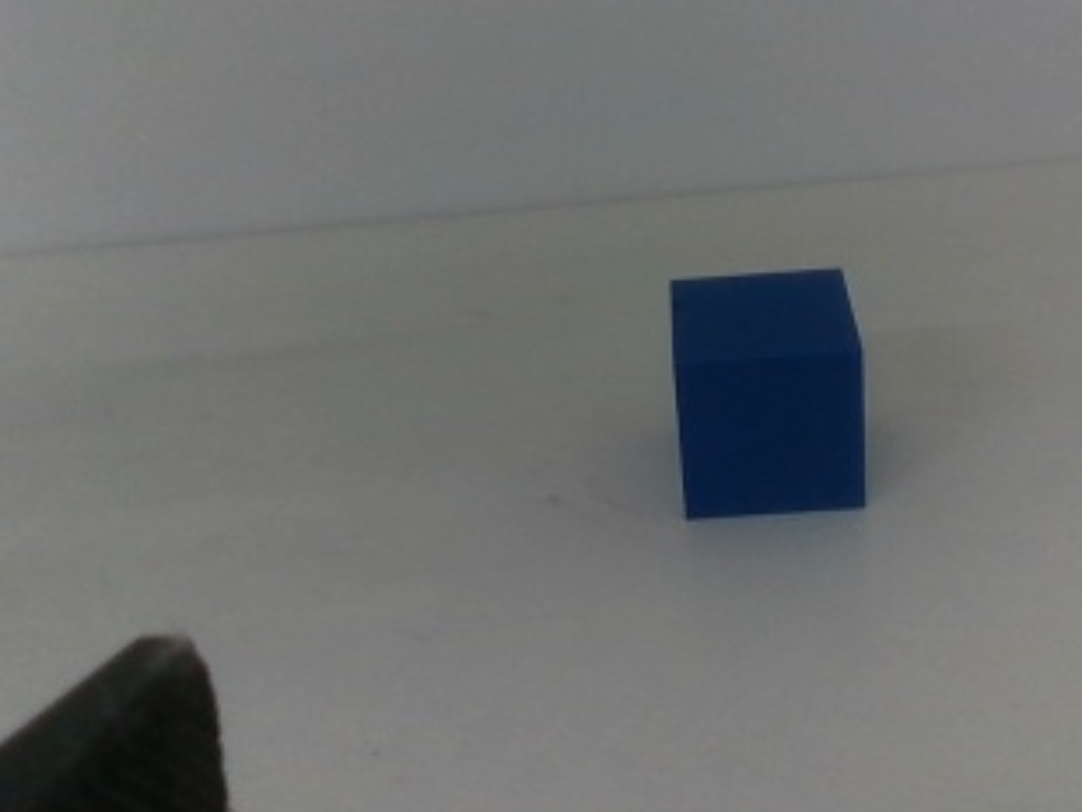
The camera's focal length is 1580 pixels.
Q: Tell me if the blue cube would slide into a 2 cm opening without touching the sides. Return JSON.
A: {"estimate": false}
